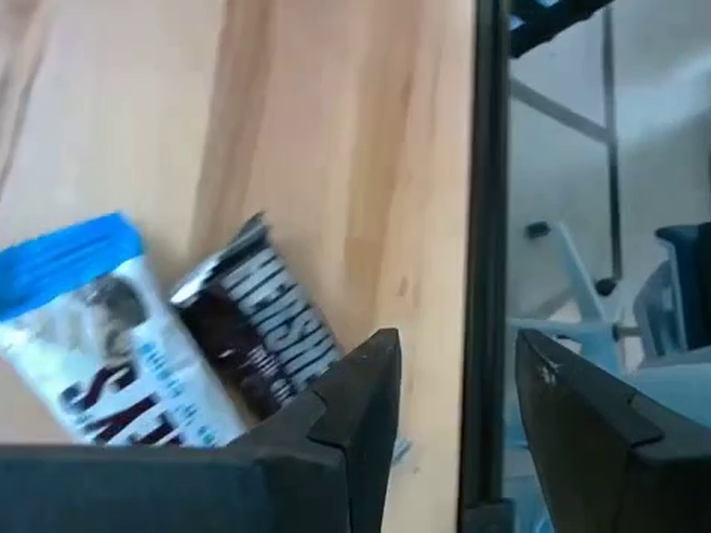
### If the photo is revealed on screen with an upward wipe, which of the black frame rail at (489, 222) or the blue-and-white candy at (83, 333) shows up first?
The blue-and-white candy.

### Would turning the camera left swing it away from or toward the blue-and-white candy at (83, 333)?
Toward.

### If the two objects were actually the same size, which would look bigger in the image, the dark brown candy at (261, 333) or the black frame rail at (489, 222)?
The dark brown candy.

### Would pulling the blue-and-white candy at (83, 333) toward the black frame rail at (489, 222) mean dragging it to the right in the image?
Yes.

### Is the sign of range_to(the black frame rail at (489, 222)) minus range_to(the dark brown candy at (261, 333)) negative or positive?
Positive.

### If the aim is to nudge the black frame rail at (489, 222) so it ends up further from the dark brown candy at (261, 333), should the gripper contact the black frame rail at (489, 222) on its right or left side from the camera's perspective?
Left.

